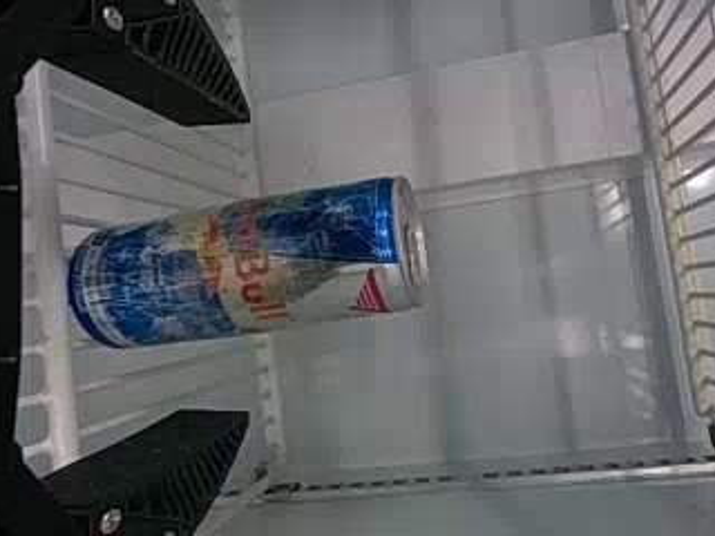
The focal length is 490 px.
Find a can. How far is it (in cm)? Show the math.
Pixel: (264, 264)
Edge pixels: (236, 204), (258, 332)
Apparent size = √((258 - 236)² + (332 - 204)²) = 130 px
True size ≈ 4.9 cm
Depth = focal length × true size / apparent size = 490 × 4.9 / 130 = 18.5 cm
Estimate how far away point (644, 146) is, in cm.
31.0
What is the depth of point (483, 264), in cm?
33.8
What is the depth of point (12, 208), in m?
0.083
